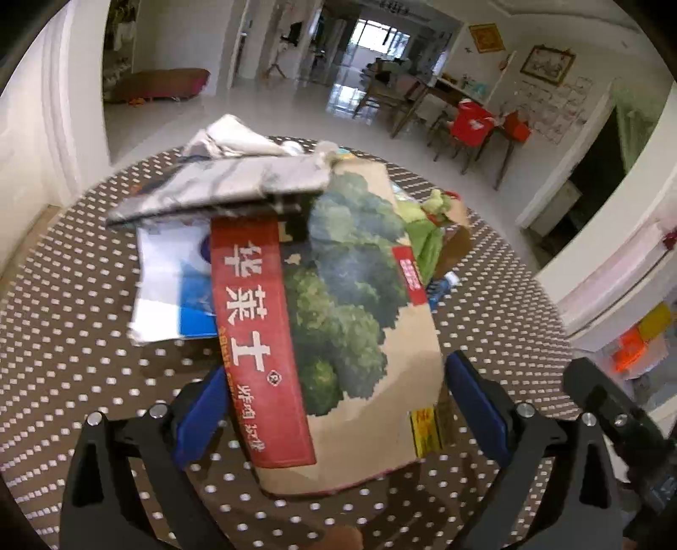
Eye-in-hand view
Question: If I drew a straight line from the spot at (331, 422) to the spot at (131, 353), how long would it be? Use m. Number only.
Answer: 0.10

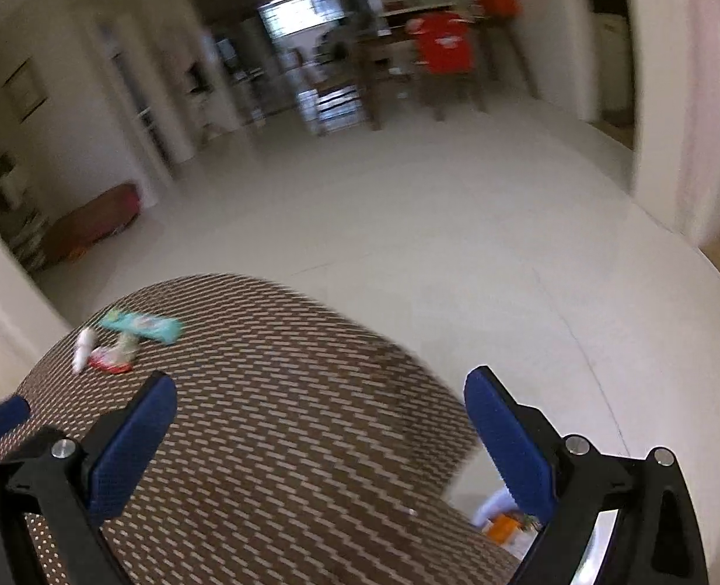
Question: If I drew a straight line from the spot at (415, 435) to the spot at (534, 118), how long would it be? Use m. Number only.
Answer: 2.71

